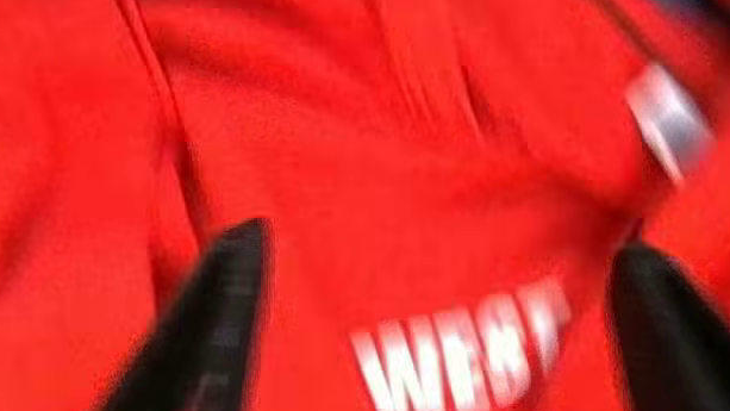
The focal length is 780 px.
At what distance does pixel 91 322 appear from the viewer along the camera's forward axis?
183 mm

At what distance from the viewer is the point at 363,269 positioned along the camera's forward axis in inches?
7.79

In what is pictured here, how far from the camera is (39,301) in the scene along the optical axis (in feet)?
0.598

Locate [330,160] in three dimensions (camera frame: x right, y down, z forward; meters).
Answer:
(-0.009, -0.011, 0.194)

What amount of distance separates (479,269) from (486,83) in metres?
0.047

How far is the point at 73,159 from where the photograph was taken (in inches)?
7.29

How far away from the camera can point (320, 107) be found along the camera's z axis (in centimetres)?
19.4

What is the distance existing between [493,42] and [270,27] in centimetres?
5.5

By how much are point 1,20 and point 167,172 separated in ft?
0.161

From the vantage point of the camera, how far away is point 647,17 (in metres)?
0.208

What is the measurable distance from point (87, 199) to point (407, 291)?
0.266ft

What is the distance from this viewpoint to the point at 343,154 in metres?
0.194

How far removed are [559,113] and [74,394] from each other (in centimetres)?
13.8

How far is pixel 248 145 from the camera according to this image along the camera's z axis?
0.616 feet

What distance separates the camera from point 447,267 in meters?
0.197

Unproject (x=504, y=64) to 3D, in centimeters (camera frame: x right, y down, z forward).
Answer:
(3.5, -3.5, 19.7)

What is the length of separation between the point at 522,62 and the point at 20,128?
4.77 inches

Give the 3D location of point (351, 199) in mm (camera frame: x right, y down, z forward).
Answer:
(-3, -1, 196)
